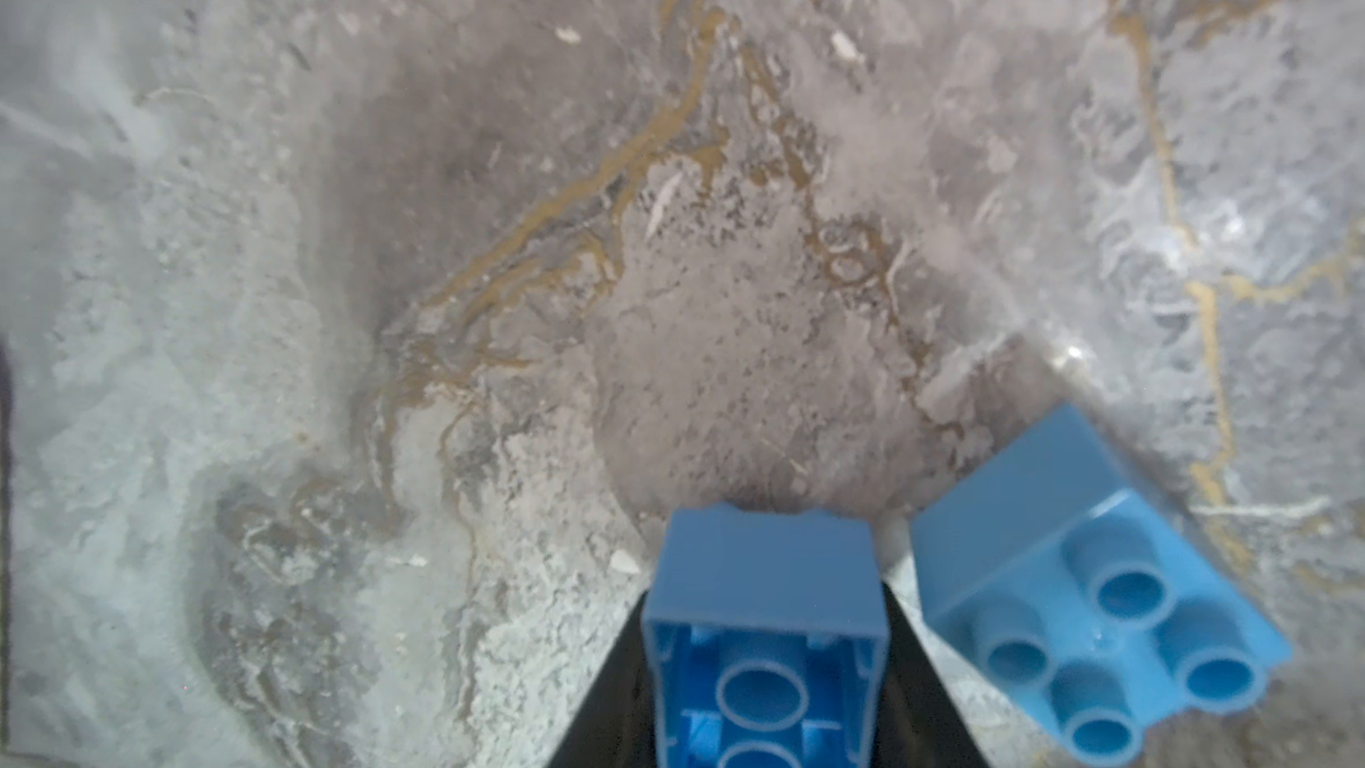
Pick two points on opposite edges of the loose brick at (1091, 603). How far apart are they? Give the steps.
Real size: about 2.9 cm
Edges: (999, 687), (1175, 527)
Size in the image = sqrt((1175 - 999)^2 + (687 - 527)^2) = 238 px
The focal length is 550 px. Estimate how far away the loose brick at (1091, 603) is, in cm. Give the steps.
Distance = focal length * real size / size in the image = 550 * 2.9 / 238 = 6.7 cm
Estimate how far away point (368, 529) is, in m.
0.12
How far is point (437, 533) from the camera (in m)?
0.11
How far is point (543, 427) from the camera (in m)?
0.10
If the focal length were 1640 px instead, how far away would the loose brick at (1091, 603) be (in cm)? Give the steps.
Distance = focal length * real size / size in the image = 1640 * 2.9 / 238 = 20.0 cm
